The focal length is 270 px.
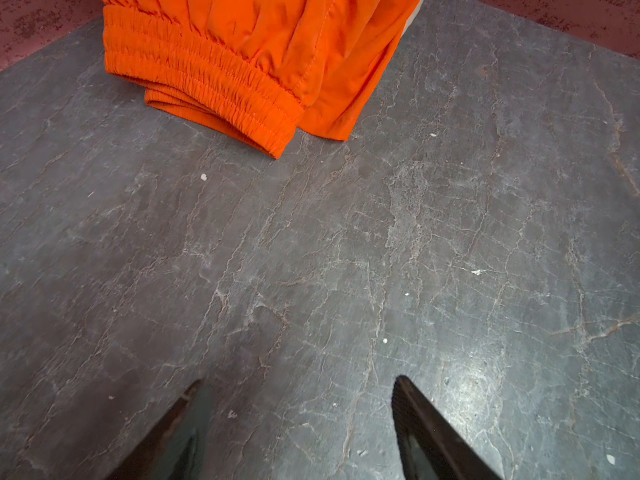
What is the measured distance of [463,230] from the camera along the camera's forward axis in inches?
9.60

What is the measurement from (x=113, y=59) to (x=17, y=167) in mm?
130

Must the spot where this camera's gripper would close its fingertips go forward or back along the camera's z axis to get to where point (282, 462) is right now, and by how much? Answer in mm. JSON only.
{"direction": "forward", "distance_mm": 69}

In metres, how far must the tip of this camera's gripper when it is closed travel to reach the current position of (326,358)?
0.100

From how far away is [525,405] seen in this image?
0.627ft

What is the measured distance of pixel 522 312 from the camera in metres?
0.218

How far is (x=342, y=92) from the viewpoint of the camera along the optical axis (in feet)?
0.827

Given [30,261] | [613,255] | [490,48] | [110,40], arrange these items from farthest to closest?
[490,48] → [613,255] → [110,40] → [30,261]

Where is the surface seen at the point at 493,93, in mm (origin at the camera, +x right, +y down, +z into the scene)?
(197, -158, 324)

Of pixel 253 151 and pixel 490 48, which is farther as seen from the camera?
pixel 490 48

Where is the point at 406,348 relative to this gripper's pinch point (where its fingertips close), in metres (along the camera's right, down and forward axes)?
(0.069, 0.022, 0.104)

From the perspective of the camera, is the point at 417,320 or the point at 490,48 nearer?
the point at 417,320

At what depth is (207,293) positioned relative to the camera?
7.88 inches

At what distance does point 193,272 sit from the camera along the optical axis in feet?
0.674

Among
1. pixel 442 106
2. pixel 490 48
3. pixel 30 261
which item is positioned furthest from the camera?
pixel 490 48

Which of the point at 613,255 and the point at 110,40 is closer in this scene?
the point at 110,40

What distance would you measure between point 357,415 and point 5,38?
52.0cm

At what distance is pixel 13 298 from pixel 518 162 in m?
0.449

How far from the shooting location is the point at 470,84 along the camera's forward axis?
327 mm

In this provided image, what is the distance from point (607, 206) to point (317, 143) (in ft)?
0.898

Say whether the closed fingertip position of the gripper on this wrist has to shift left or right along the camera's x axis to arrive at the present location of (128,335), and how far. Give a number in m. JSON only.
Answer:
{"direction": "left", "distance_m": 0.129}

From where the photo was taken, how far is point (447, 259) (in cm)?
23.1

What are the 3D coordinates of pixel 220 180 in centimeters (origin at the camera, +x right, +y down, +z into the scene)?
(-9.3, -5.1, 24.2)

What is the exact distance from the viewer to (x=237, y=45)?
0.708 ft

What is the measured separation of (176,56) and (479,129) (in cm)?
30.2

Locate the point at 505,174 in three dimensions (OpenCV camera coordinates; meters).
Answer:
(0.178, -0.060, 0.275)

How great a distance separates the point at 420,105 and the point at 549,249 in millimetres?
180
